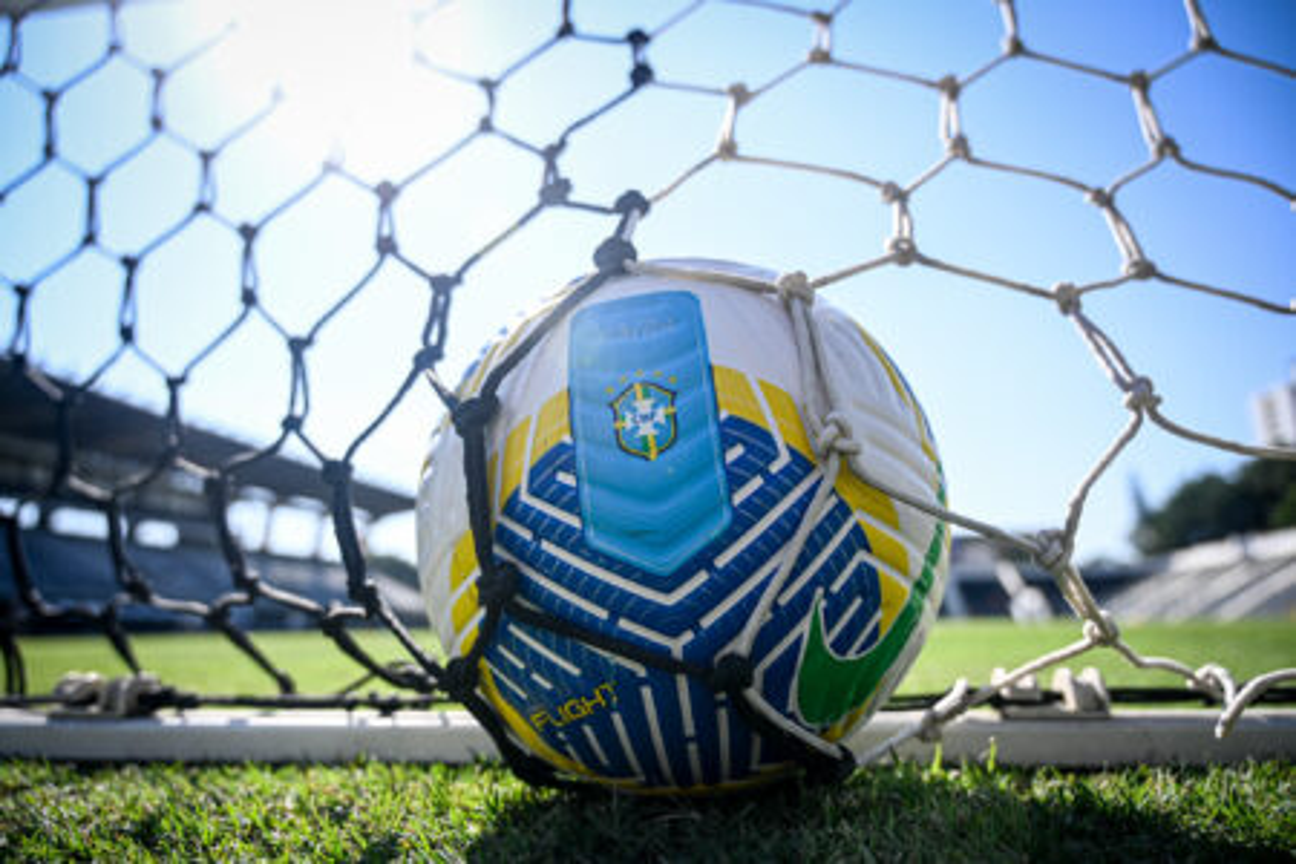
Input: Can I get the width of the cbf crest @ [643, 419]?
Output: 2.3cm.
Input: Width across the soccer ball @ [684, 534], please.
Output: 21.4cm.
